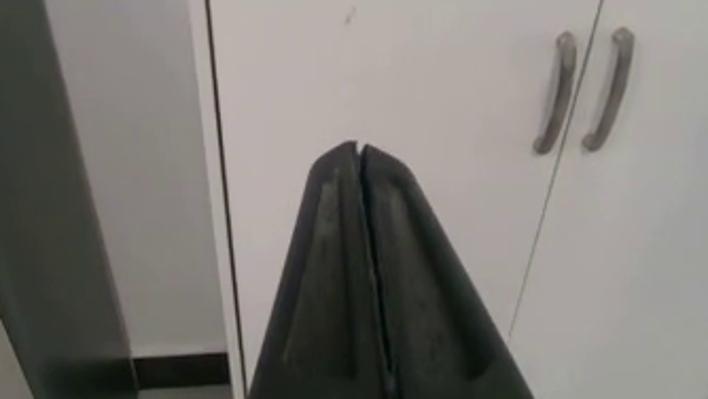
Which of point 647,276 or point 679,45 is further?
point 647,276

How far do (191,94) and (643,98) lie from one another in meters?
0.444

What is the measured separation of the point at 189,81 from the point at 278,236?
11.05 inches

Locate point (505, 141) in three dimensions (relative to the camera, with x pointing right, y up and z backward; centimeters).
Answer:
(10.3, 4.0, -49.5)

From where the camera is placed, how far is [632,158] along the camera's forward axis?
0.519 m

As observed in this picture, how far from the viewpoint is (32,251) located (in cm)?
58.0

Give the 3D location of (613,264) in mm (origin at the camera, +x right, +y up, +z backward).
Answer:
(209, -53, -590)

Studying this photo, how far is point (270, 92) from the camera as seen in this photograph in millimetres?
438

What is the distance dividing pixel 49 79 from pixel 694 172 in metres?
0.561

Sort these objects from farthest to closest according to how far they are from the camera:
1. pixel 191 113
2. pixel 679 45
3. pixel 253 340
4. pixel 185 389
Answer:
pixel 185 389
pixel 191 113
pixel 253 340
pixel 679 45

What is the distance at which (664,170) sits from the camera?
530mm

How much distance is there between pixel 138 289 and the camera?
89.9 cm

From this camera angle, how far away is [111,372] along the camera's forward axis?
85.1 cm

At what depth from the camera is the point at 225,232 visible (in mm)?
506

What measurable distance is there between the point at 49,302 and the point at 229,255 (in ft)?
0.710

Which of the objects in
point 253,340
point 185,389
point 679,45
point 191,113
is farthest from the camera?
point 185,389

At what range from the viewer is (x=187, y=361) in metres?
0.998

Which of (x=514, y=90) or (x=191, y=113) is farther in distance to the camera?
(x=191, y=113)

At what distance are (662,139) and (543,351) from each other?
0.238 m

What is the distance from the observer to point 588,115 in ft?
1.610

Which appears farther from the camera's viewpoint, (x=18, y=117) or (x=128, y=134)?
(x=128, y=134)

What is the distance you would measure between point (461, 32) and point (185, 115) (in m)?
0.397

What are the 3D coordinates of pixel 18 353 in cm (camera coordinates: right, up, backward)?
(-27.7, -12.6, -55.7)
